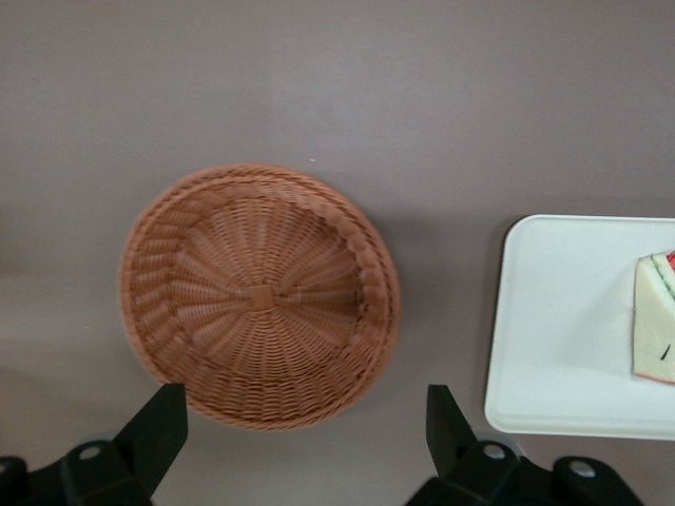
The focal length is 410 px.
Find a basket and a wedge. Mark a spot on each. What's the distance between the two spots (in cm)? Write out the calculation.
Basket: at (259, 295), depth ≈ 45.6 cm
Wedge: at (654, 332), depth ≈ 43.3 cm
Gap in the image plane ≈ 42.6 cm
Depth gap = 45.6 - 43.3 = 2.3 cm
Straight-line distance = sqrt(gap in the image plane^2 + depth gap^2) = sqrt(42.6^2 + 2.3^2) = 42.7 cm
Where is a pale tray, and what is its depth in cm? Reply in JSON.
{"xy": [559, 317], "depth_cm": 46.4}
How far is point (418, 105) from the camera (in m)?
0.418
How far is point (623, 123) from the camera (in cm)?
41.2
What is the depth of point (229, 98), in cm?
42.5
